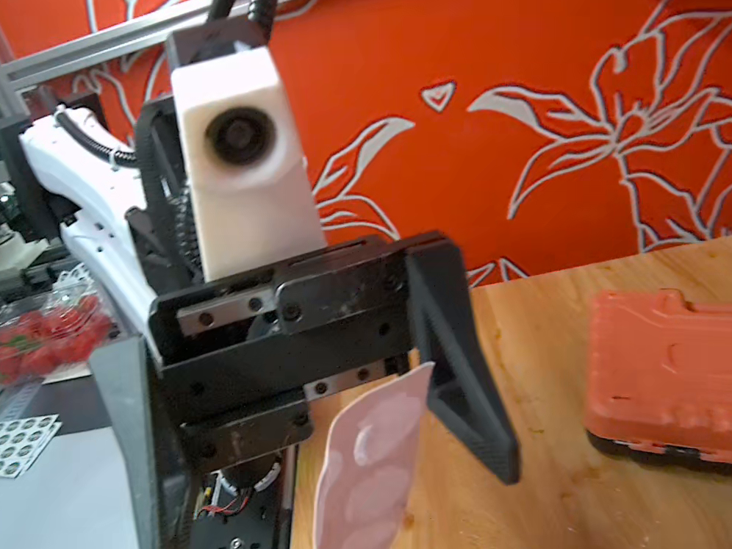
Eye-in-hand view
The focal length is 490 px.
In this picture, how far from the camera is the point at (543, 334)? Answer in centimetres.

Depth: 64.9 cm.

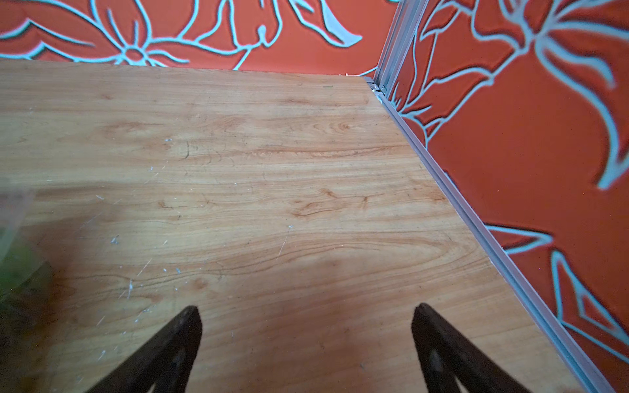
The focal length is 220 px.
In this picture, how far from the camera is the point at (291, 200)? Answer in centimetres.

Depth: 22.6 cm.

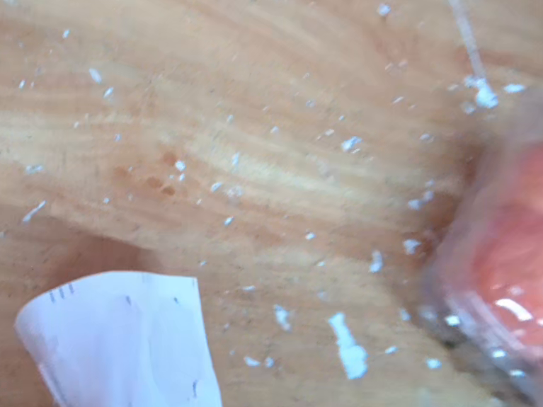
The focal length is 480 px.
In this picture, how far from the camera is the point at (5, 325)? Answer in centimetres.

Depth: 11.6 cm.

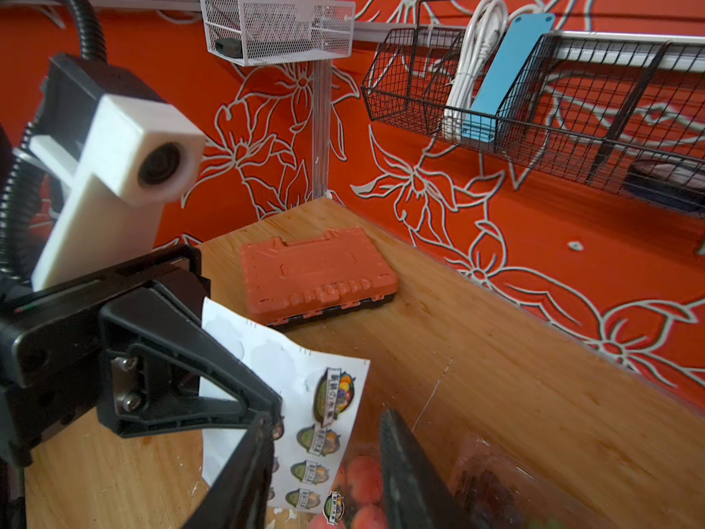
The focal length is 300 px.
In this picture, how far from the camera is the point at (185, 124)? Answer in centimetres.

Depth: 11.6 cm.

